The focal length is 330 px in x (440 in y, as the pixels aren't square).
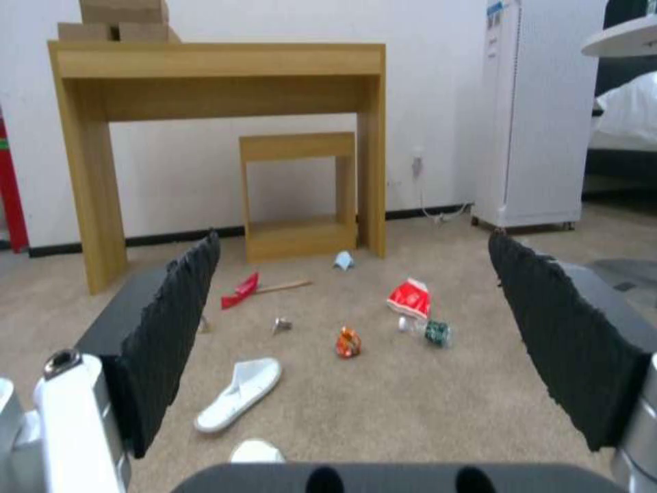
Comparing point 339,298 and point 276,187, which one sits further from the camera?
point 276,187

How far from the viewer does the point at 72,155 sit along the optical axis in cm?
132.2

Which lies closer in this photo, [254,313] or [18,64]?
[254,313]

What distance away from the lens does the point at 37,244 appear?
1882 mm

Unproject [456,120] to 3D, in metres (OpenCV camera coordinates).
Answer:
(0.906, -0.679, 2.342)

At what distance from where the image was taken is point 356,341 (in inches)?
39.39

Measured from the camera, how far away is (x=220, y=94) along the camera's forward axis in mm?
1706

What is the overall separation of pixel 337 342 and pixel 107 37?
1294 mm

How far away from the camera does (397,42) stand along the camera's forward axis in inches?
84.96

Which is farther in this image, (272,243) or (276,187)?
(276,187)

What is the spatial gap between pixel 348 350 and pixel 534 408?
486 millimetres

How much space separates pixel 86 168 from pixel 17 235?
3.360 feet

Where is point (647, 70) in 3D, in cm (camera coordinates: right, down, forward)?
(236.4, -98.8, 242.5)

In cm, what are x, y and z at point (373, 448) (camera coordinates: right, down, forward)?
(9.5, 32.9, 71.4)

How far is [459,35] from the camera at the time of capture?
7.338 ft

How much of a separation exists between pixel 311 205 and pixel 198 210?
2.362 ft

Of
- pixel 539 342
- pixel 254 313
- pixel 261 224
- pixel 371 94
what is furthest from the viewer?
pixel 261 224

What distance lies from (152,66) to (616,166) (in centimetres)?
299.6

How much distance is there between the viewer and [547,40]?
5.658 feet

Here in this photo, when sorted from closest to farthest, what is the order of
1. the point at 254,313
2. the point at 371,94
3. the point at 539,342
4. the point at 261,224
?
1. the point at 539,342
2. the point at 254,313
3. the point at 371,94
4. the point at 261,224

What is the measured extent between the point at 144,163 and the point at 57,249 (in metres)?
0.62

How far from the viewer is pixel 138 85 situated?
5.286 feet

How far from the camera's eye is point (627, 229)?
78.63 inches
